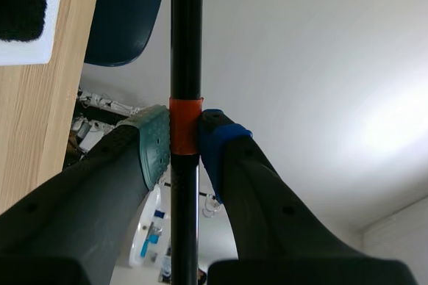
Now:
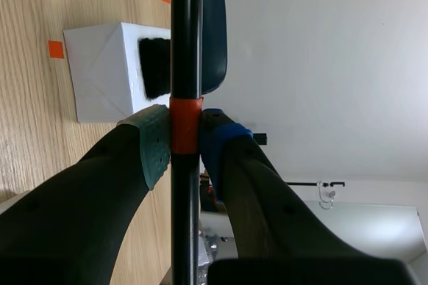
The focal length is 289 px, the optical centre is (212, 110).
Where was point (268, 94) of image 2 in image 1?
hidden
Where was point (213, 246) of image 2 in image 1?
hidden
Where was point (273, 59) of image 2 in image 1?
[205, 56]
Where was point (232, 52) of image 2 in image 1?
[163, 32]
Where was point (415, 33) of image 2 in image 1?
[339, 79]
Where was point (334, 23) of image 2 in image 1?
[276, 42]
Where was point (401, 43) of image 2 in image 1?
[325, 84]
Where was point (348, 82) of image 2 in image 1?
[268, 104]
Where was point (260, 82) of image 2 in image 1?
hidden
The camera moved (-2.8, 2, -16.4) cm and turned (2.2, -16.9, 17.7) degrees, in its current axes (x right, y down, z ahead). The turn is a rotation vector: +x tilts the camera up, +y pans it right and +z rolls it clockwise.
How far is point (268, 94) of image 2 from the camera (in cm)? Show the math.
Match in image 1: hidden, so can't triangulate
Depth by eye ≈ 175.5 cm
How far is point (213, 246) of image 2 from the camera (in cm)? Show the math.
Match in image 1: hidden, so can't triangulate
Depth by eye ≈ 222.9 cm
